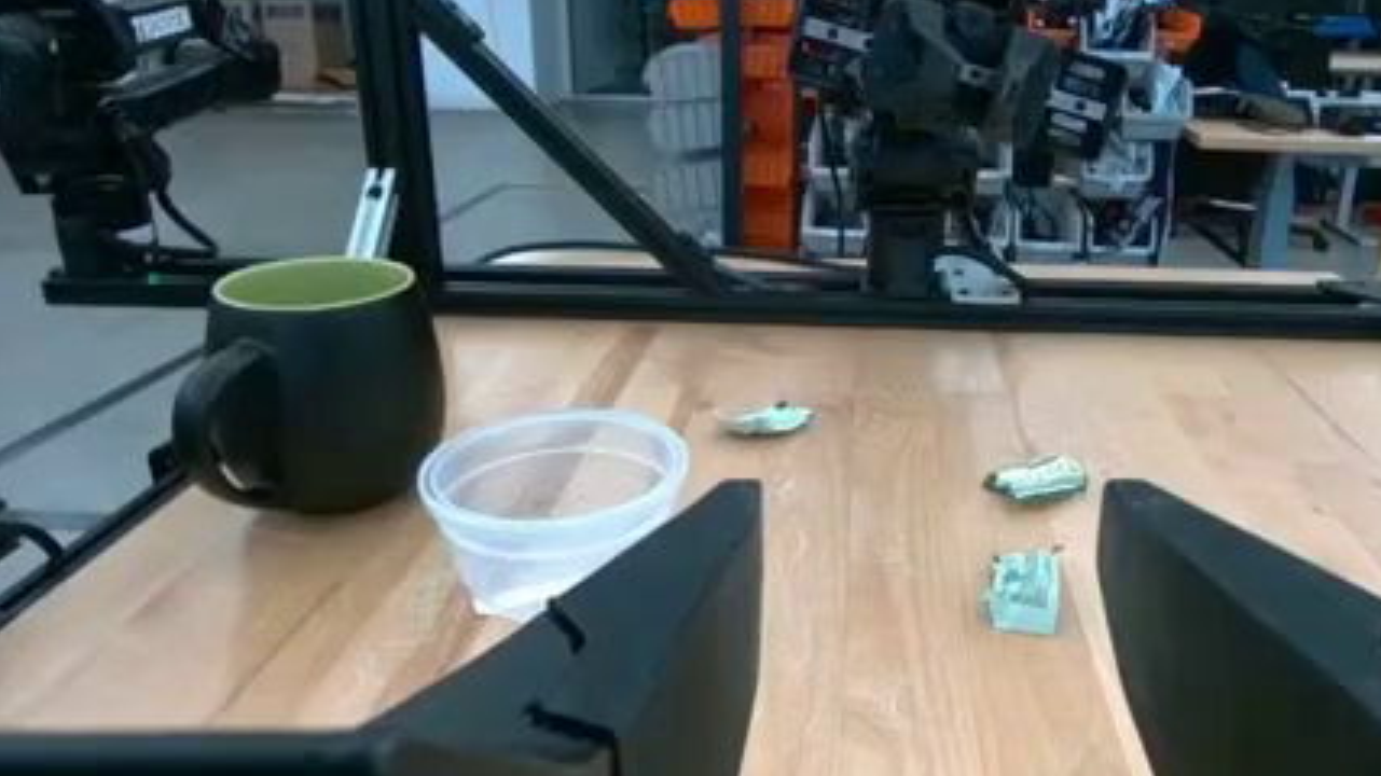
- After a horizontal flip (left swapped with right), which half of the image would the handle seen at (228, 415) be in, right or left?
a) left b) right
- b) right
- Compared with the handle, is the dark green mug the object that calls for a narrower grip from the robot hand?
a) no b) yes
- a) no
